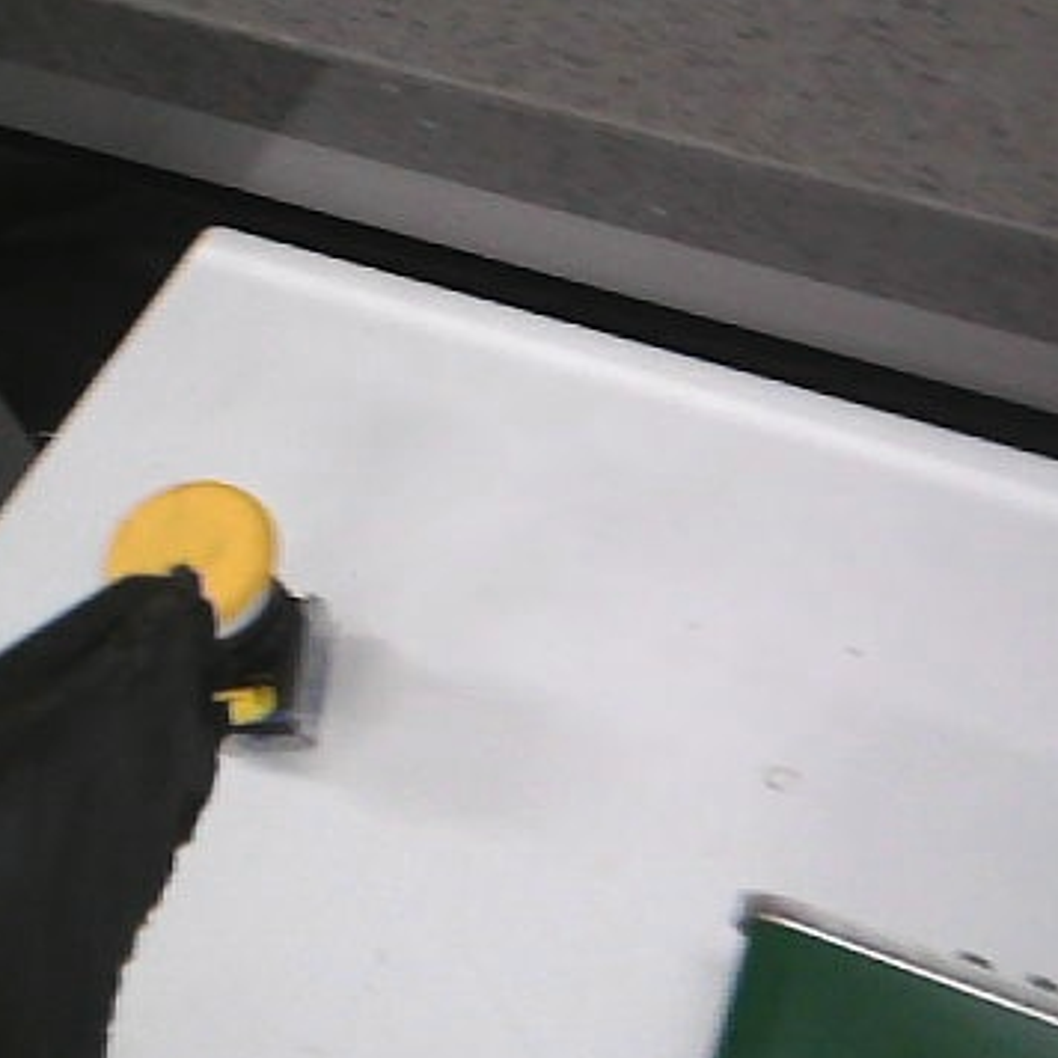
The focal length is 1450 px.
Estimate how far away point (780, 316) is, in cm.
43.5
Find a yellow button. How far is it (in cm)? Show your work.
Location: (212, 527)
Edge pixels: (130, 514), (272, 574)
Size in the image = sqrt((272 - 130)^2 + (574 - 514)^2) = 154 px
True size: about 3.7 cm
Distance = focal length * true size / size in the image = 1450 * 3.7 / 154 = 34.8 cm
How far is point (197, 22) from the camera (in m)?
0.404
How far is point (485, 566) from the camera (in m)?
0.407
